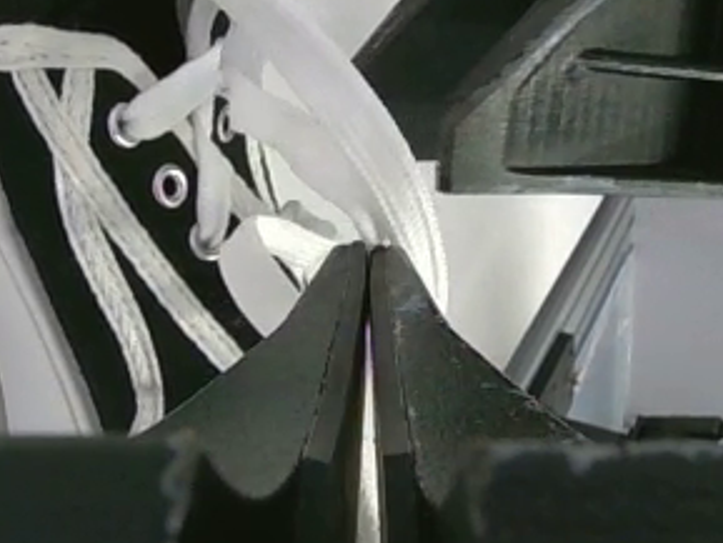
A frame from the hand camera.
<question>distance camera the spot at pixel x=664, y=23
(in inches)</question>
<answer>7.3 in</answer>
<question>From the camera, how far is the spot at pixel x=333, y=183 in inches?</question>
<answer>6.2 in</answer>
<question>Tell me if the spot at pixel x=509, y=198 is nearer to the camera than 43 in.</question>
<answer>Yes</answer>
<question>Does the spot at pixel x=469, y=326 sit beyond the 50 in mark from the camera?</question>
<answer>No</answer>
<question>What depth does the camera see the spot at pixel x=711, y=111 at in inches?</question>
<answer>7.8 in</answer>
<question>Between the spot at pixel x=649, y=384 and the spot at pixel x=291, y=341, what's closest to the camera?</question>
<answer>The spot at pixel x=291, y=341</answer>
